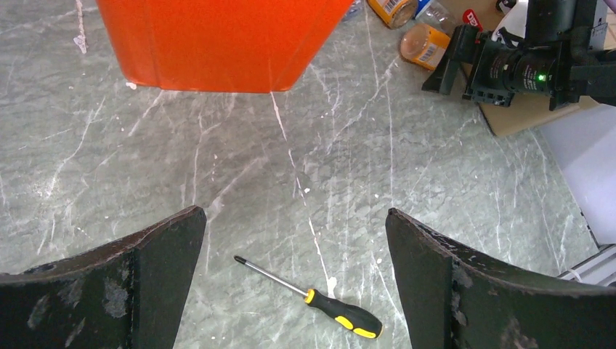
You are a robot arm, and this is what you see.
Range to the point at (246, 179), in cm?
40.5 centimeters.

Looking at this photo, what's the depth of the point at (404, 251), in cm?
12.1 centimeters.

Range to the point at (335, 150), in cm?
47.0 centimeters.

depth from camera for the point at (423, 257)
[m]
0.101 meters.

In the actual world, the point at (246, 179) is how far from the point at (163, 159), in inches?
4.0 inches.

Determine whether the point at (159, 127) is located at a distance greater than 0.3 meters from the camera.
Yes.

